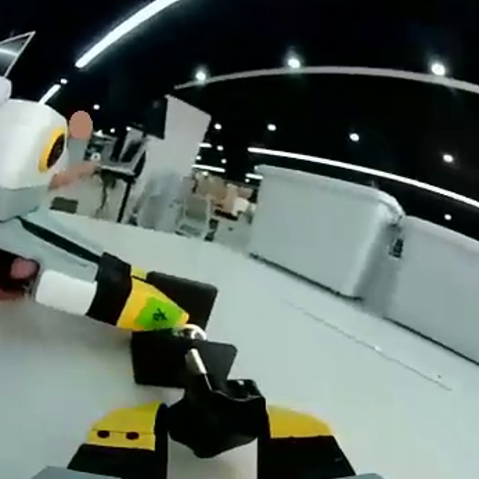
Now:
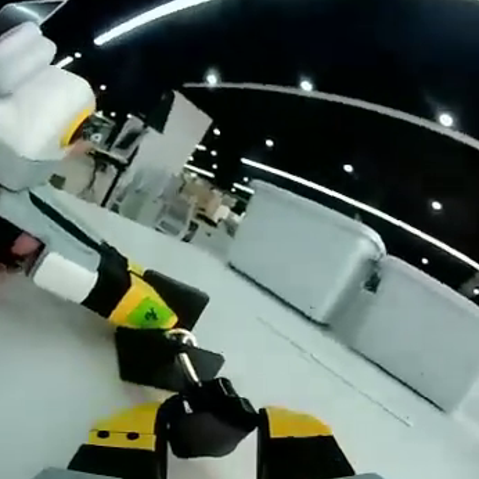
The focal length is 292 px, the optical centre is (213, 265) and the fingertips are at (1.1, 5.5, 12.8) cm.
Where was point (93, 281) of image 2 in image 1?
[93, 292]
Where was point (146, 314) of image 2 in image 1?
[154, 316]
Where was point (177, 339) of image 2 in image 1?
[186, 335]
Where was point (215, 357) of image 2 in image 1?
[226, 348]
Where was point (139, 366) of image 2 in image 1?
[157, 368]
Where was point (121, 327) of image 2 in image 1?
[133, 332]
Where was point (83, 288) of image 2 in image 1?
[85, 300]
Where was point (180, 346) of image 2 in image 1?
[190, 342]
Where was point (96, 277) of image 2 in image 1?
[95, 287]
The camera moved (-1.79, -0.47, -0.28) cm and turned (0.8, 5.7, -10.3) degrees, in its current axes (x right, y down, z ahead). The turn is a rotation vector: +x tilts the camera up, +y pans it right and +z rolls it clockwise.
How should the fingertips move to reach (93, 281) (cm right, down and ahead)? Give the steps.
In image 1: (93, 292)
Lens distortion: small
Without the rotation = (93, 292) rotated by (-0.8, -5.7, 10.3) degrees = (54, 272)
Disparity in x = 54 − 93 = -39 px
Pixels from centre = 54 − 213 = -159 px
Depth = (focal length × move right − pixels from centre × move ahead) ÷ disparity = (292 × (-1.79) − (-159) × (-0.28)) ÷ (-39) = (-522.68 − 44.52) ÷ (-39) = -567.2 ÷ (-39) = 14.5 cm
Right of the camera ≈ -6.4 cm
Down from the camera ≈ 0.9 cm
From the fingertips = (right, down, depth) − fingertips = (-6.4, 0.9, 14.5) − (1.1, 5.5, 12.8) = (-7.5, -4.6, 1.7) cm
Between the fingers? no
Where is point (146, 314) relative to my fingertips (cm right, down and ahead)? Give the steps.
In image 1: (154, 316)
Lens distortion: small
Without the rotation = (154, 316) rotated by (-0.8, -5.7, 10.3) degrees = (114, 307)
Disparity in x = 114 − 146 = -32 px
Pixels from centre = 114 − 213 = -99 px
Depth = (focal length × move right − pixels from centre × move ahead) ÷ disparity = (292 × (-1.79) − (-99) × (-0.28)) ÷ (-32) = (-522.68 − 27.72) ÷ (-32) = -550.4 ÷ (-32) = 17.2 cm
Right of the camera ≈ -4.1 cm
Down from the camera ≈ 3.0 cm
From the fingertips = (right, down, depth) − fingertips = (-4.1, 3.0, 17.2) − (1.1, 5.5, 12.8) = (-5.2, -2.5, 4.4) cm
Between the fingers? no
